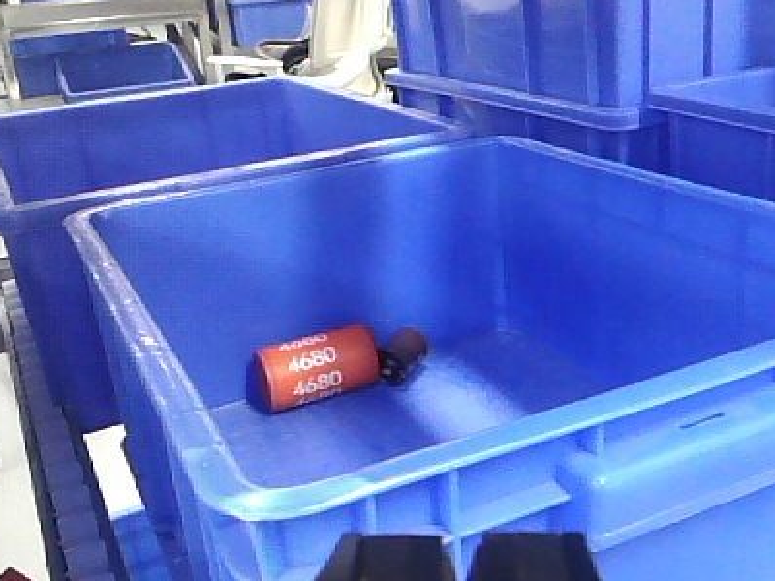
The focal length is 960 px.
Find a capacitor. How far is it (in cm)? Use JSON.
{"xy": [314, 368], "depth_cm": 65.4}
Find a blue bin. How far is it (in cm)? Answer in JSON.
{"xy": [758, 456], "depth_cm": 33.4}
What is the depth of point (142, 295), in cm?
63.9
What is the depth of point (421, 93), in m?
1.029
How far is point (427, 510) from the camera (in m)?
0.292
